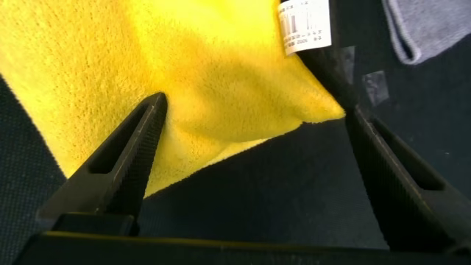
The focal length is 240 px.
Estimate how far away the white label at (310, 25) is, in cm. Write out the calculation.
Actual size ≈ 2.1 cm
Edge pixels: (281, 28), (330, 23)
Size in pixels = sqrt((330 - 281)^2 + (28 - 23)^2) = 49 px
Depth = focal length * actual size / size in pixels = 240 * 2.1 / 49 = 10.3 cm
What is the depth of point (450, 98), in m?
0.21
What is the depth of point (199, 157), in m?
0.13
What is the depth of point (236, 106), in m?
0.12
